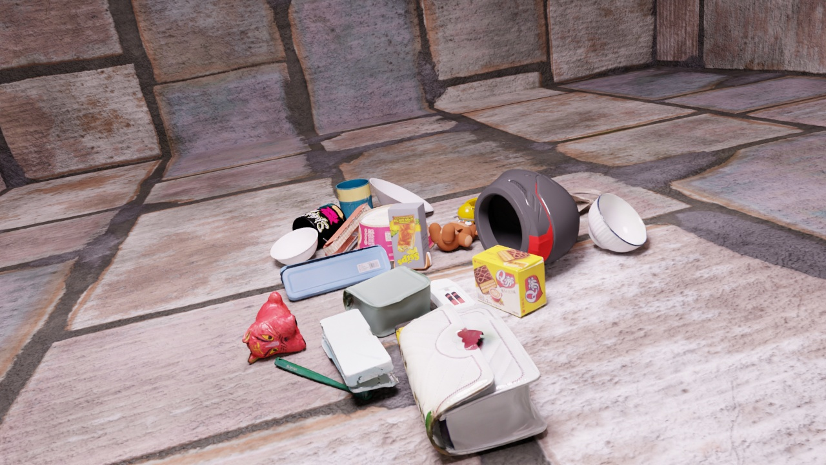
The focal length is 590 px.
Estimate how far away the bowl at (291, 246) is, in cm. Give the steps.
Opposite edges: (269, 253), (318, 239)
Real span ≈ 10.9 cm
Span in the image = √((318 - 269)² + (253 - 239)²) = 51 px
Distance from the camera = focal length × real span / span in the image = 590 × 10.9 / 51 = 126.1 cm
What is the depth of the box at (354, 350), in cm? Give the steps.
Opposite edges: (334, 315), (378, 388)
Real span ≈ 12.4 cm
Span in the image = √((378 - 334)² + (388 - 315)²) = 85 px
Distance from the camera = focal length × real span / span in the image = 590 × 12.4 / 85 = 86.1 cm
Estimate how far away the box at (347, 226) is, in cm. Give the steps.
Opposite edges: (370, 207), (327, 256)
Real span ≈ 14.7 cm
Span in the image = √((370 - 327)² + (256 - 207)²) = 65 px
Distance from the camera = focal length × real span / span in the image = 590 × 14.7 / 65 = 133.4 cm
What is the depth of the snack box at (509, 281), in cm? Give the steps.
Opposite edges: (474, 280), (545, 280)
Real span ≈ 11.5 cm
Span in the image = 545 - 474 = 71 px
Distance from the camera = focal length × real span / span in the image = 590 × 11.5 / 71 = 95.6 cm
